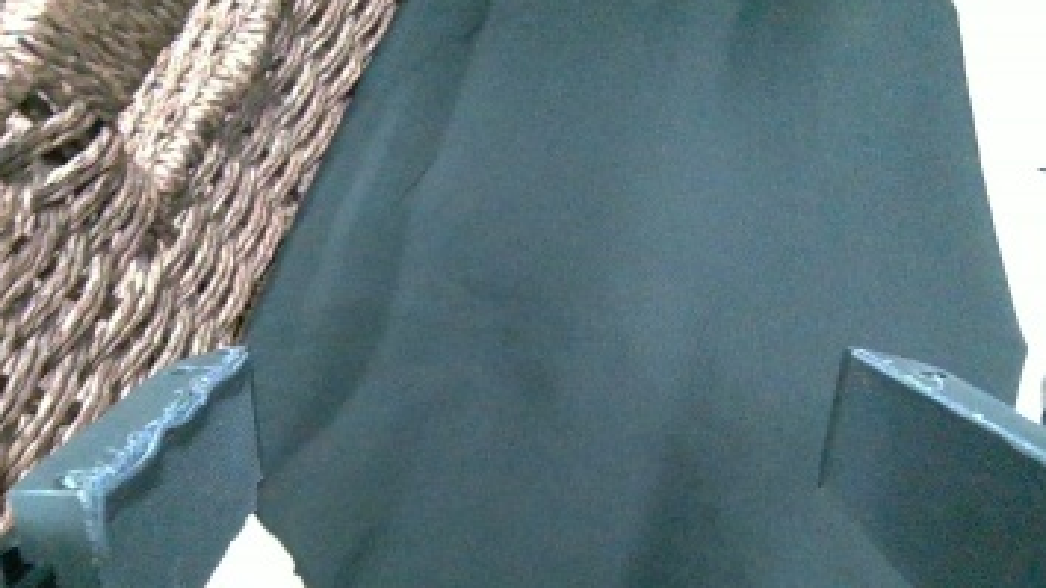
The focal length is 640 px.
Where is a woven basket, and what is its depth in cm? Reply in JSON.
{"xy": [98, 113], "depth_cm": 14.1}
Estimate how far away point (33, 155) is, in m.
0.130
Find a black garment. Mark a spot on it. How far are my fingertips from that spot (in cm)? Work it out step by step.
Where the fingertips would meet: pixel (539, 373), depth ≈ 11.4 cm
Black garment: pixel (648, 199), depth ≈ 19.3 cm
Forward = object depth - fingertip depth = 19.3 - 11.4 = 7.9 cm
Right of the fingertips ≈ 4.0 cm
Down from the fingertips ≈ -4.7 cm
Total distance = √(forward² + right² + down²) = √(7.9² + 4.0² + (-4.7)²) = 10.0 cm
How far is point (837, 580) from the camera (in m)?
0.157
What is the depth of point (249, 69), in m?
0.187
